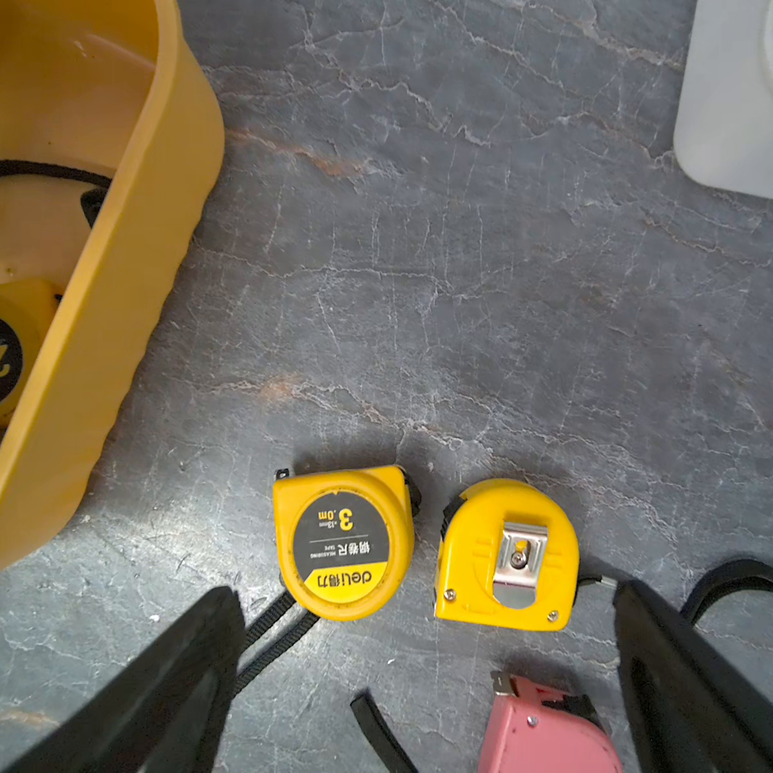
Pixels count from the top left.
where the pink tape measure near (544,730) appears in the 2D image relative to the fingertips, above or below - Below.
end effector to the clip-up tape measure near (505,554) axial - 66 millimeters.
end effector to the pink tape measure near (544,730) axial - 39 millimeters.
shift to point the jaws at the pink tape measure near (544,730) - 50 millimeters to the right, 119 millimeters down.
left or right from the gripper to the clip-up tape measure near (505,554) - Right.
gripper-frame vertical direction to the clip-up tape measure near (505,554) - Down.
